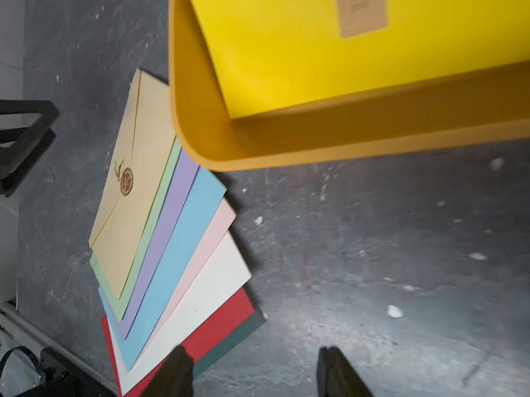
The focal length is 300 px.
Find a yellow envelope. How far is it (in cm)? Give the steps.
Position in the image: (147, 132)
Opposite edges: (107, 278), (161, 81)
Span in the image = sqrt((161 - 107)^2 + (278 - 81)^2) = 204 px
Physical span ≈ 22.8 cm
Depth = focal length * physical span / span in the image = 300 * 22.8 / 204 = 33.5 cm
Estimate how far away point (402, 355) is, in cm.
18.0
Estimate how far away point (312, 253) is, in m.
0.21
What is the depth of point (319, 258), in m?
0.21
